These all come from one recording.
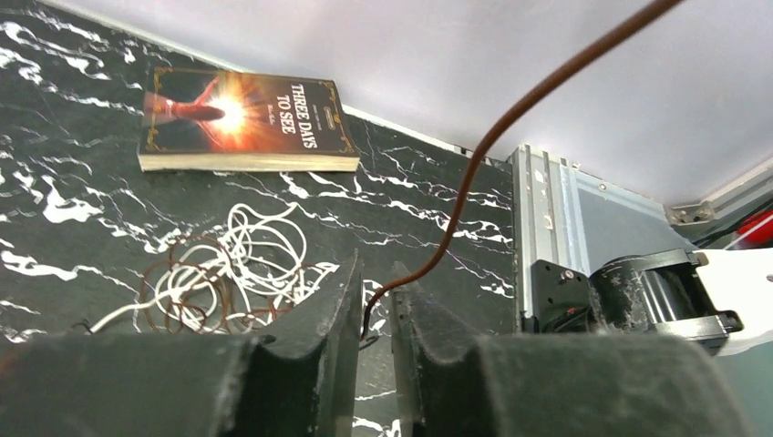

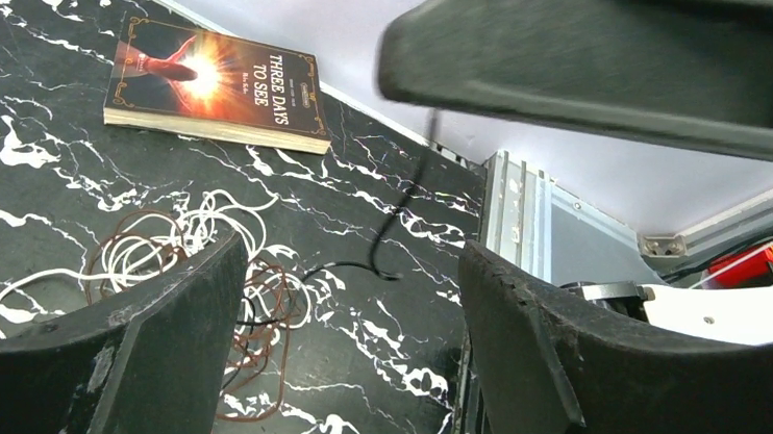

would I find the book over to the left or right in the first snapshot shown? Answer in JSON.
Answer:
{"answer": "left"}
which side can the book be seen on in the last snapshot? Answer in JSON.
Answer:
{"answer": "left"}
